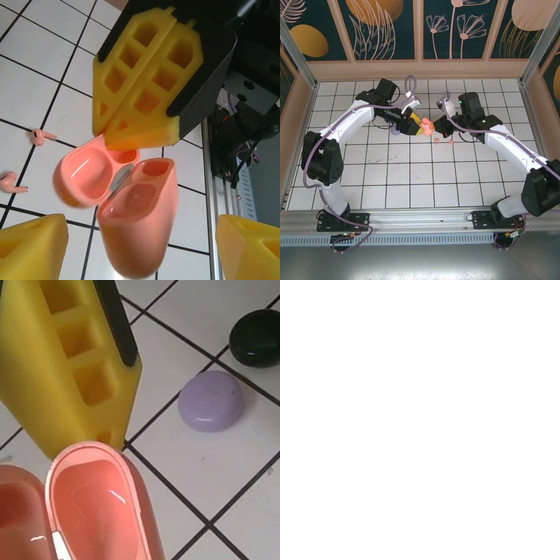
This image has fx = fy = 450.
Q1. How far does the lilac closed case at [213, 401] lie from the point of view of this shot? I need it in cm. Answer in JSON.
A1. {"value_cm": 33.2}

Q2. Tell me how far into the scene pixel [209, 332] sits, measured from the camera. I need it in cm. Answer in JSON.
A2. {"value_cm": 39.2}

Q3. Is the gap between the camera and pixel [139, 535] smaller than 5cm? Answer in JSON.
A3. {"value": false}

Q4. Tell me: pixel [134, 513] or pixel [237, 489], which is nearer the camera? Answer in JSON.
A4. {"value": "pixel [134, 513]"}

